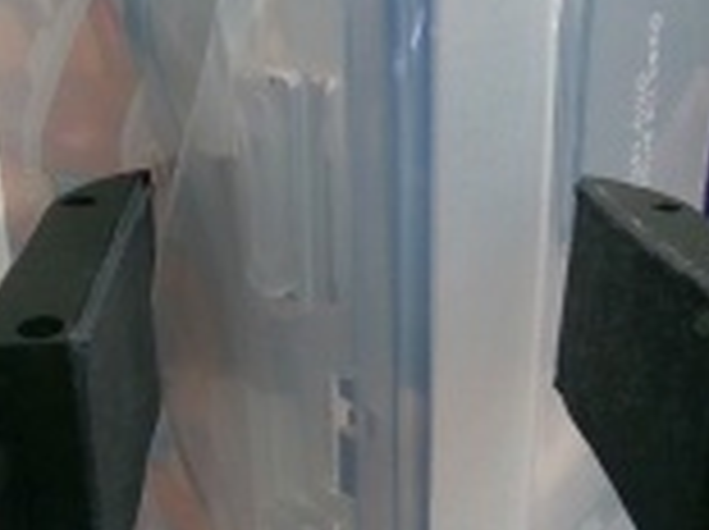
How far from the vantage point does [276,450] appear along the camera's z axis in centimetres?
12.7

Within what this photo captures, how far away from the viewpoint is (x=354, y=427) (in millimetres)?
114

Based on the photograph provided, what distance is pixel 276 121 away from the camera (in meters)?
0.104

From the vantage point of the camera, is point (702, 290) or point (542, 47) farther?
point (542, 47)

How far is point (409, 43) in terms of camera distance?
96 mm

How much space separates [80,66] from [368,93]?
0.186 feet

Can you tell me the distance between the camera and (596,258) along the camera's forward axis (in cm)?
11.6

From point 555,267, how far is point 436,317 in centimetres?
4.1

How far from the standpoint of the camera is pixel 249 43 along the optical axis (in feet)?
0.341

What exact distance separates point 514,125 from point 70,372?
66mm

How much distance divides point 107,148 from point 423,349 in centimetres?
5.6

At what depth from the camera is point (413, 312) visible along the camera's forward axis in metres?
0.106

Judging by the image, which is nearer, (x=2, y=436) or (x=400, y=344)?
(x=2, y=436)

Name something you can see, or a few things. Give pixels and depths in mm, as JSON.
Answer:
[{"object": "side latch", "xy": [290, 217], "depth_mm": 107}]

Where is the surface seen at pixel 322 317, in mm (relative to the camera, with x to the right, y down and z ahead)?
(-4, 6, 110)

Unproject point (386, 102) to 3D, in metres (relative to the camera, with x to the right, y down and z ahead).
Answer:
(0.003, -0.016, 0.097)

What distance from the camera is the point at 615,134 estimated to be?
0.165 metres

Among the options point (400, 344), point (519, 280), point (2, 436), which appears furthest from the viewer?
point (519, 280)
